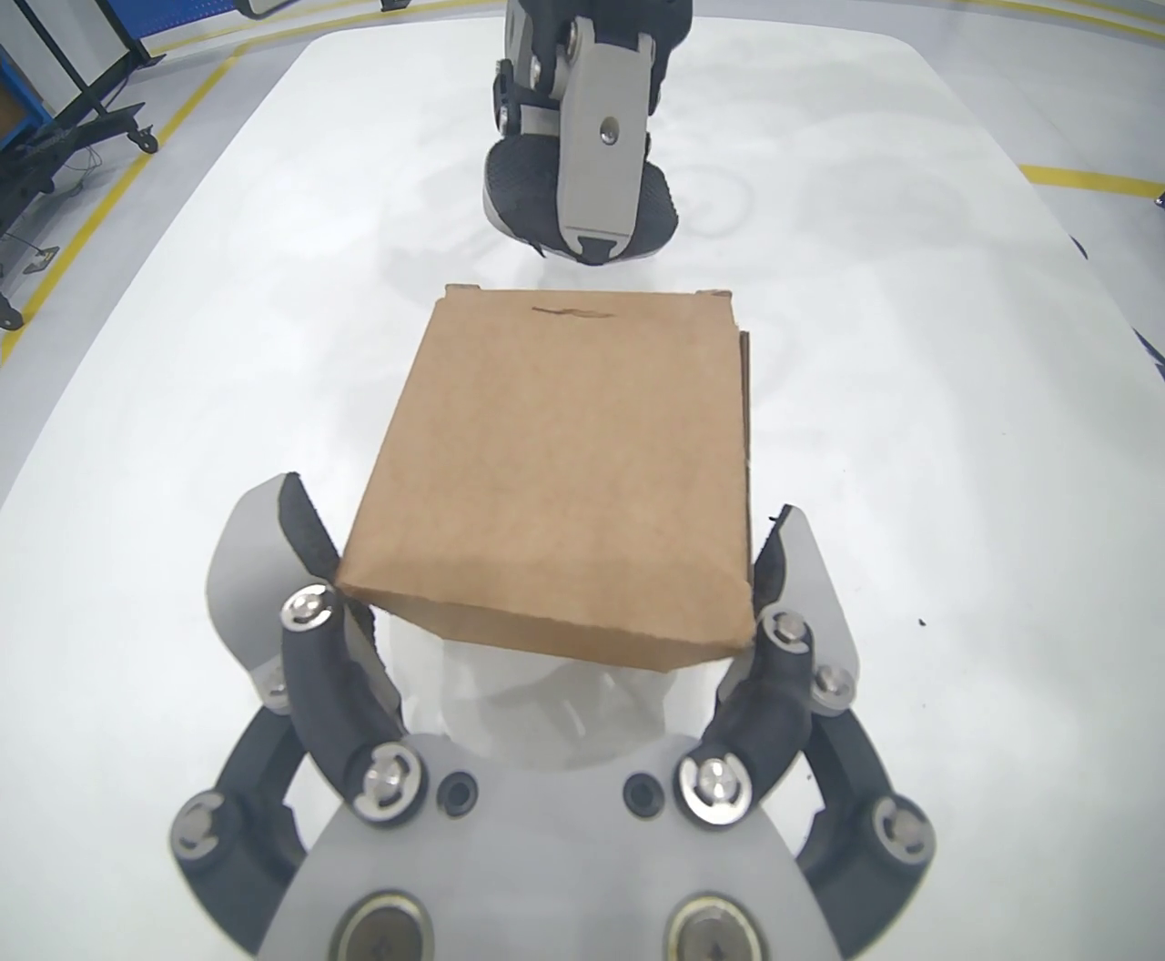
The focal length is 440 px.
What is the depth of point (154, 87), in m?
2.02
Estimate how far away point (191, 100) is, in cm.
185.0
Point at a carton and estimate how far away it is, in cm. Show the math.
Position in the image: (565, 440)
Opposite edges: (372, 474), (747, 482)
Size in pixels = sqrt((747 - 372)**2 + (482 - 474)**2) = 375 px
True size ~ 8.3 cm
Depth = focal length * true size / size in pixels = 440 * 8.3 / 375 = 9.7 cm
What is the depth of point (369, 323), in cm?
22.4
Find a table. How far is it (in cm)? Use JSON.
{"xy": [912, 410], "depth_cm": 19.0}
